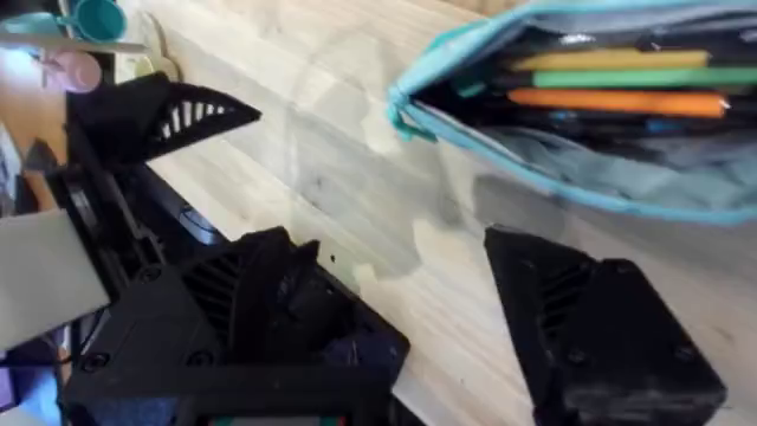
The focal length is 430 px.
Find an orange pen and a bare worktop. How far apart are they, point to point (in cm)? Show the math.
Orange pen: pixel (615, 102), depth ≈ 23.2 cm
Bare worktop: pixel (356, 178), depth ≈ 42.1 cm
Difference across the image ≈ 15.4 cm
Depth difference = 42.1 − 23.2 = 18.9 cm
Total distance = √(difference across the image² + depth difference²) = √(15.4² + 18.9²) = 24.4 cm
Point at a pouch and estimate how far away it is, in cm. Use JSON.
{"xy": [615, 178], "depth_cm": 21.7}
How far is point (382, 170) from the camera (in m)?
0.399
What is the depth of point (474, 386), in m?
0.383
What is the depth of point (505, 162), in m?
0.229
